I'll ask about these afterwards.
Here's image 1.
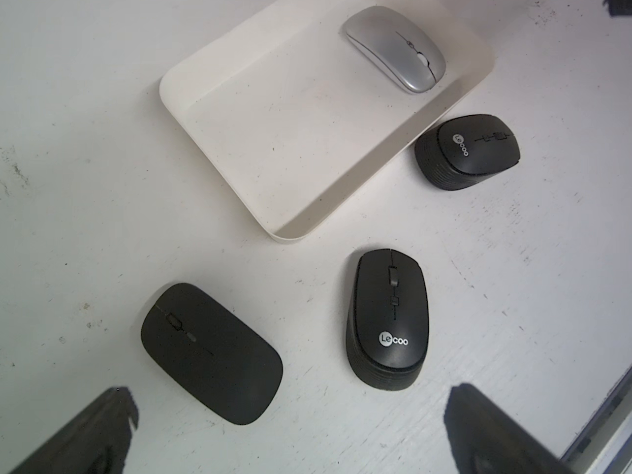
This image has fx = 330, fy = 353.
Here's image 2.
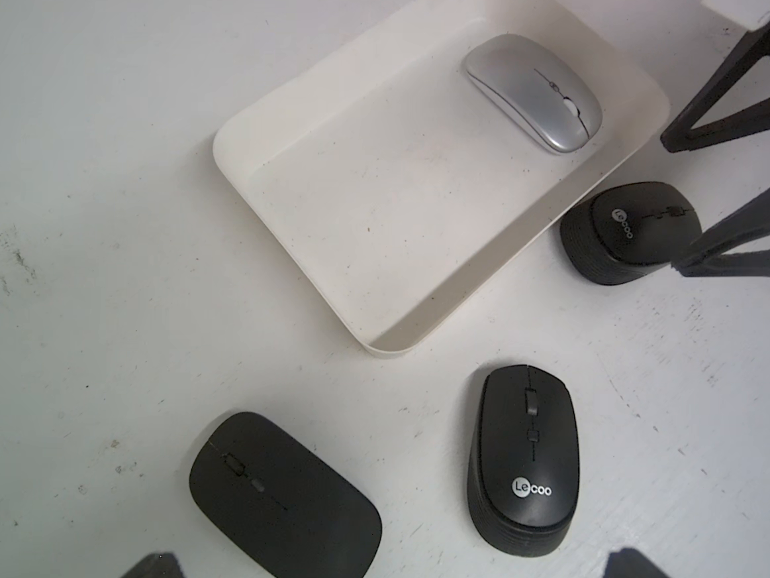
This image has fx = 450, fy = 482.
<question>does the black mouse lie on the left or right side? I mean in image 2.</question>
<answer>right</answer>
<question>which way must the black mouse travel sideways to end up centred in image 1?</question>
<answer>right</answer>
